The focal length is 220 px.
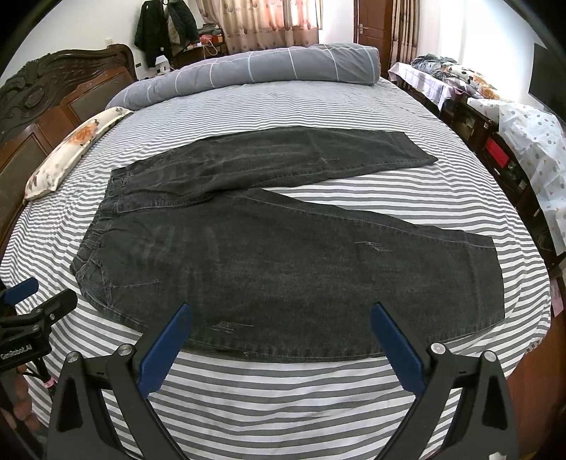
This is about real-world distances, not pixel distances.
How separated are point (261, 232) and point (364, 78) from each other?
0.98 metres

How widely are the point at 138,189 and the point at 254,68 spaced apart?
2.642 ft

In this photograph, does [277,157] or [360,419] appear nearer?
[360,419]

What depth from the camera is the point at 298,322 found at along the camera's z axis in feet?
0.76

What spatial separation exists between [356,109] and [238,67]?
615 millimetres

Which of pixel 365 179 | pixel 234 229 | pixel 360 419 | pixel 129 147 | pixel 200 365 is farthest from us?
pixel 129 147

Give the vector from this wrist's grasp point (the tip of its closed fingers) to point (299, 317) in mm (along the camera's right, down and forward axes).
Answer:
(19, 51, 104)

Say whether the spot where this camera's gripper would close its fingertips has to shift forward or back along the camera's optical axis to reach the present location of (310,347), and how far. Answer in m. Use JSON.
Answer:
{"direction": "forward", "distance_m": 0.089}

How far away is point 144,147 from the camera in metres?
0.49

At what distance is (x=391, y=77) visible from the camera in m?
2.05

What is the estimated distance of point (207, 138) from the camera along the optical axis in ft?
1.49

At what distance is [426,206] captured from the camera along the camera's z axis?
0.31 meters

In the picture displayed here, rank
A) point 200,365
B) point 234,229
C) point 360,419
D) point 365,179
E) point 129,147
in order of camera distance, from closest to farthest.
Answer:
point 360,419, point 200,365, point 234,229, point 365,179, point 129,147

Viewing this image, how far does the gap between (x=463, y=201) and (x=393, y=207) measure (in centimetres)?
18.8

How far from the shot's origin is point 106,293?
0.808 ft

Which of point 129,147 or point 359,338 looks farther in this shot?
point 129,147

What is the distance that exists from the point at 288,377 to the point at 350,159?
0.38 metres

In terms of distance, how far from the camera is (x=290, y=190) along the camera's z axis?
13.42 inches

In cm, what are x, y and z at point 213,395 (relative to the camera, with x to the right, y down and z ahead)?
(-7.5, 17.3, 18.8)

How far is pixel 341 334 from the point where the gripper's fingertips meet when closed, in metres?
0.13

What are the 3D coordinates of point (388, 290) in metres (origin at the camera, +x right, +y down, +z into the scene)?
(0.130, 0.062, 0.238)

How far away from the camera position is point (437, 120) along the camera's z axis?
23.55 inches

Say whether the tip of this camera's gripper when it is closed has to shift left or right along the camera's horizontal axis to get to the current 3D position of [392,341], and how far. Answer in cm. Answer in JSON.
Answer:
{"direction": "right", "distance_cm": 4.9}

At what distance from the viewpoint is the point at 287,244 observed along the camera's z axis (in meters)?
0.28

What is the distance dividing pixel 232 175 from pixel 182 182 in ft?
0.34

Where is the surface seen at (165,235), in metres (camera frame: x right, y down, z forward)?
(-0.179, -0.005, 0.303)
